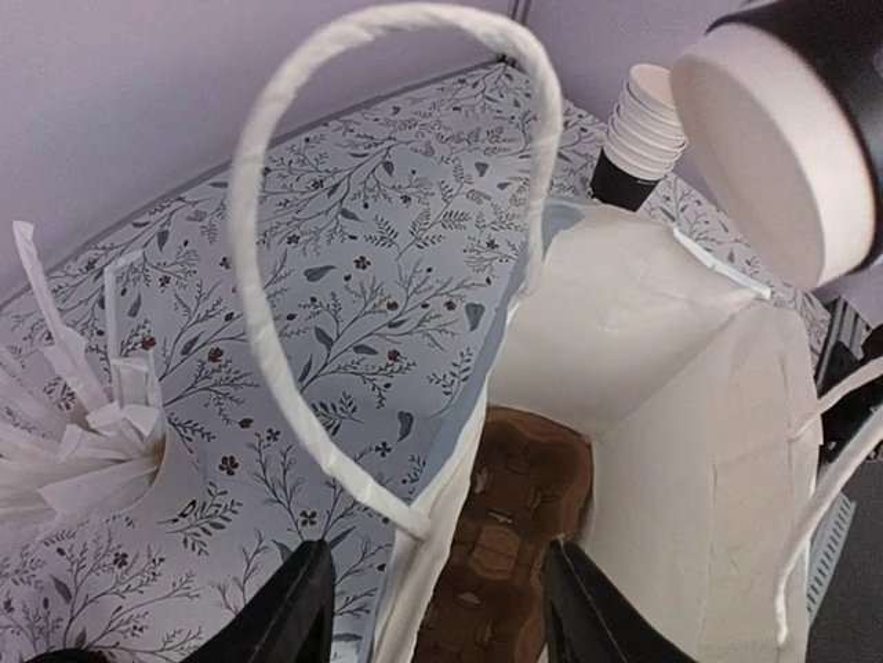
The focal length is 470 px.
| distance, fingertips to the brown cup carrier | 28 cm |
